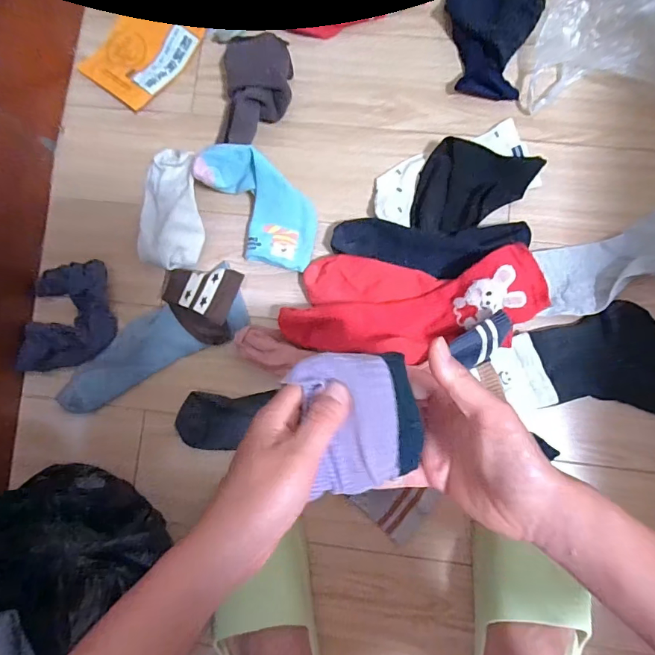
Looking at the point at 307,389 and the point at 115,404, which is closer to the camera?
the point at 307,389

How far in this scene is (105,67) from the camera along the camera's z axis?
0.534m

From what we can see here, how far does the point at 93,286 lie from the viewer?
1.610ft

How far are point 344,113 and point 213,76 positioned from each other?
0.173 meters

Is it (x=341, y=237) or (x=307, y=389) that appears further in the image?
(x=341, y=237)

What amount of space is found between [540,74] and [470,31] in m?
0.096

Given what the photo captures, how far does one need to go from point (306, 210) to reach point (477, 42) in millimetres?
277

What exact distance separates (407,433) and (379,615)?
303mm

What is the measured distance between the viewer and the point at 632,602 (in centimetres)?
24.0

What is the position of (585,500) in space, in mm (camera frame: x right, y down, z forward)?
(155, 104, 253)

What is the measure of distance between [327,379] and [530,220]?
1.172 feet

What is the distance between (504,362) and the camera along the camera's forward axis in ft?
1.543

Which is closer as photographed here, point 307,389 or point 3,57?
point 307,389

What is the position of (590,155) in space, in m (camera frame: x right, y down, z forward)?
(0.310, -0.203, 0.496)

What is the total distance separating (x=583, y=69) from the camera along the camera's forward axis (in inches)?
19.37

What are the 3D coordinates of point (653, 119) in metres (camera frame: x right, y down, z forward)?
(0.371, -0.236, 0.479)

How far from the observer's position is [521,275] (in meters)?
0.435

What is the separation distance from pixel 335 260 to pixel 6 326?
1.261ft

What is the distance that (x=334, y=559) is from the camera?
1.525 ft

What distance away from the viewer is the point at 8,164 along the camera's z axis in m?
0.465

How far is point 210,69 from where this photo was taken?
0.532 metres
